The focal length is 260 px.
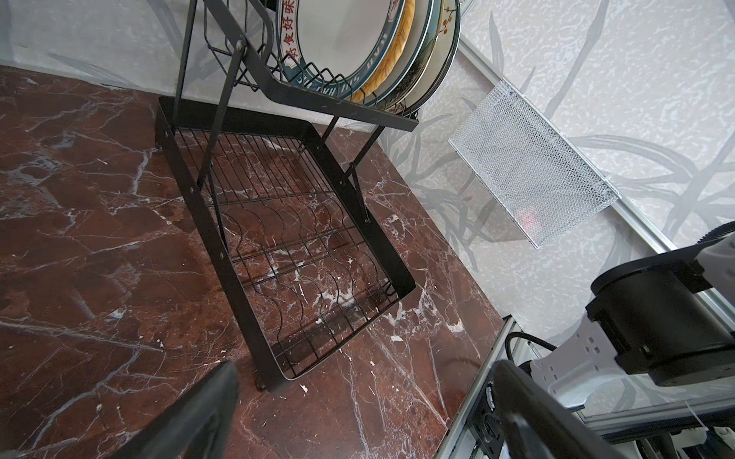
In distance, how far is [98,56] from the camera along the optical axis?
0.409 meters

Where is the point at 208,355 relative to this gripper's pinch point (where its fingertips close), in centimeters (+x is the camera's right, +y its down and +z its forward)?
(-17.9, 8.4, 19.6)

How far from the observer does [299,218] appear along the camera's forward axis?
1.608 feet

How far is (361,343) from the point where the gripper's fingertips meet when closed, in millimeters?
345

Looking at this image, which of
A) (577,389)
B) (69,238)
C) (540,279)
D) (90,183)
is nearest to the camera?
(69,238)

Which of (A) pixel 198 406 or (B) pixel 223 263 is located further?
(B) pixel 223 263

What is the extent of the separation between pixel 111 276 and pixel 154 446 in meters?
0.316

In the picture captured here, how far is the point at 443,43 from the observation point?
12.99 inches

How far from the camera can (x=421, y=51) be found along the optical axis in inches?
11.77

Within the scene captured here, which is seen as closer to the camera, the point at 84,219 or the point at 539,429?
the point at 539,429

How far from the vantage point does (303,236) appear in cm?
47.3

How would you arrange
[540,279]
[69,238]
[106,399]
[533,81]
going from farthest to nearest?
1. [540,279]
2. [533,81]
3. [69,238]
4. [106,399]

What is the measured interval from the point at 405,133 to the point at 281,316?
2.438 ft

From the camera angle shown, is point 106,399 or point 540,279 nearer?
point 106,399

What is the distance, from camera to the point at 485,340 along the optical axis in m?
0.624

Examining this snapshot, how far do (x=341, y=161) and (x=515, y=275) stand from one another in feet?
1.911

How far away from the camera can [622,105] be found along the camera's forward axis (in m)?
0.565

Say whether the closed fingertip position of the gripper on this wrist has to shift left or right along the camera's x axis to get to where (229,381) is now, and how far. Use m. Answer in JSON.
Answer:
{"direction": "left", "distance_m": 0.048}

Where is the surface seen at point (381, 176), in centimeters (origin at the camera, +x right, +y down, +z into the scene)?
(4.9, -14.9, 78.9)

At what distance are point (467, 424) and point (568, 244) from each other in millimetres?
490

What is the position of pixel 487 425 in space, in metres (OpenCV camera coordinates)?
(0.213, 0.324, 0.450)

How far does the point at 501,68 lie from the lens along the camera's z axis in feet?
2.287

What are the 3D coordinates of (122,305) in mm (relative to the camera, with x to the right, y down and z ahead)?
(-258, 77, 272)

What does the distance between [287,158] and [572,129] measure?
68.3cm

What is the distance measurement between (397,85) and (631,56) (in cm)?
59.8

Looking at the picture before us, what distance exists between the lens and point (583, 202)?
1.907ft

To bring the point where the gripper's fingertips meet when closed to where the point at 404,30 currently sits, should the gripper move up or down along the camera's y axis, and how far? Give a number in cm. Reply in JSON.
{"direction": "up", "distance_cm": 25.5}
